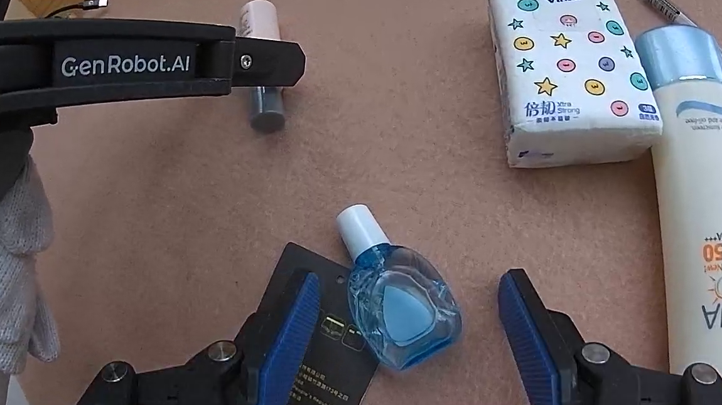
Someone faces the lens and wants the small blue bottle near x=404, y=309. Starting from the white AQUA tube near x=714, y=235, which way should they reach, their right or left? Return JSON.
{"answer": "right"}

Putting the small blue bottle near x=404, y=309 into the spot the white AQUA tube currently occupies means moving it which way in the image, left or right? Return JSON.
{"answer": "right"}

